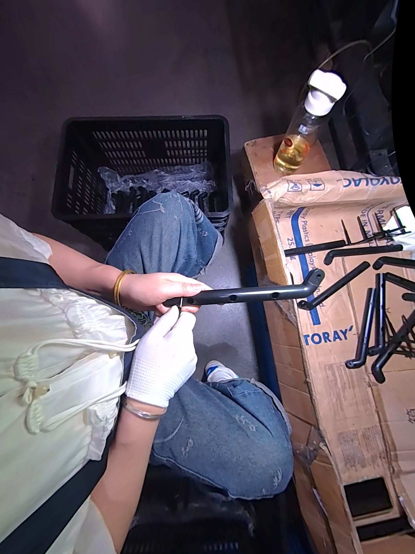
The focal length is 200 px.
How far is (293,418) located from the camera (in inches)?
21.41

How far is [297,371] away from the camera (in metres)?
0.517

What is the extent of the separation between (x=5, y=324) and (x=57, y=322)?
1.43 inches

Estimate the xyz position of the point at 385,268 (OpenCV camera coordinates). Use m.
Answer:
(0.542, -0.024, 0.620)

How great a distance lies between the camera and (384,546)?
1.615 ft

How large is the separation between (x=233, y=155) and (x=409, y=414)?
3.671 feet

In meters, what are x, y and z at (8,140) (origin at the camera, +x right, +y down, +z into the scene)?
(-1.062, -0.728, 1.088)

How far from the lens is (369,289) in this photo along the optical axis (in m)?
0.611

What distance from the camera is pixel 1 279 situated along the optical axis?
190 mm

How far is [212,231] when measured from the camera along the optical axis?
60.5 centimetres

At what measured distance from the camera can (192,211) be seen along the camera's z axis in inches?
18.95

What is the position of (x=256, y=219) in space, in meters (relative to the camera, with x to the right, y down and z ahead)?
(0.140, -0.165, 0.580)

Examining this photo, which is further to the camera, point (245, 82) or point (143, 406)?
point (245, 82)

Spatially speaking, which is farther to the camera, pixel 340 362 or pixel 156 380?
pixel 340 362

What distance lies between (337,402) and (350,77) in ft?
4.075

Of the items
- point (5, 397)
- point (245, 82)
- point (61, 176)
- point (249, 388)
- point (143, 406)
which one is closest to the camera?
point (5, 397)

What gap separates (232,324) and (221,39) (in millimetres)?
1361

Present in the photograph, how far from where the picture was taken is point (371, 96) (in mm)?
812

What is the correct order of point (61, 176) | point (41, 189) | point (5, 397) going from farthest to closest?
point (41, 189) → point (61, 176) → point (5, 397)

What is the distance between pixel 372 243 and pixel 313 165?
328mm

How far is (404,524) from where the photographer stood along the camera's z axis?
49.9 centimetres

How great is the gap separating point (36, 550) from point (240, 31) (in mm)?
1834

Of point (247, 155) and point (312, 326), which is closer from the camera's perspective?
point (312, 326)
